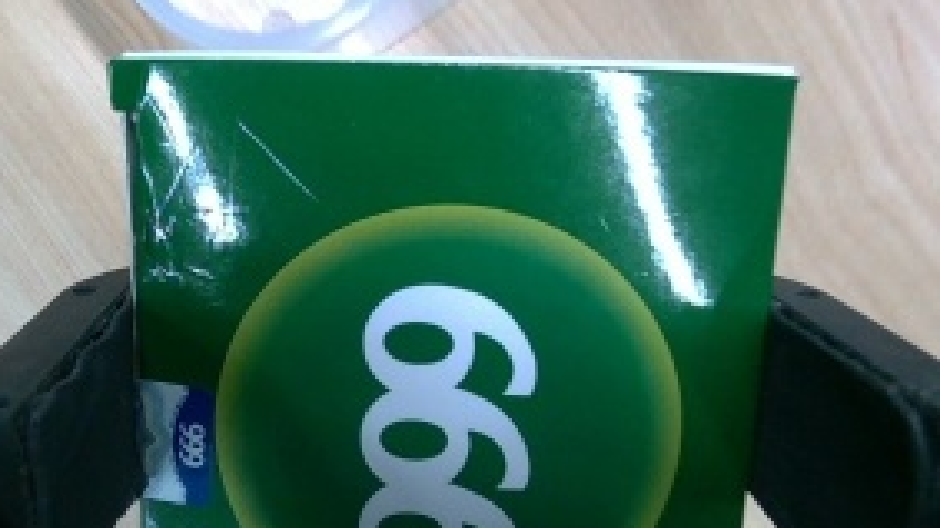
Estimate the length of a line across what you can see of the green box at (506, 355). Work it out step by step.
Physical size ≈ 7.1 cm
Edge pixels: (141, 355), (758, 355)
Size in the image = 758 - 141 = 617 px
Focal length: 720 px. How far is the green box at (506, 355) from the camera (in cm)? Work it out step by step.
Distance = focal length × physical size / size in the image = 720 × 7.1 / 617 = 8.3 cm
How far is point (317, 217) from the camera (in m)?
0.081
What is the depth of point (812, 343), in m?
0.076
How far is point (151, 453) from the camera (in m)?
0.087
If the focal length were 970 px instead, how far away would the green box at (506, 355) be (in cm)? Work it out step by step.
Distance = focal length × physical size / size in the image = 970 × 7.1 / 617 = 11.2 cm
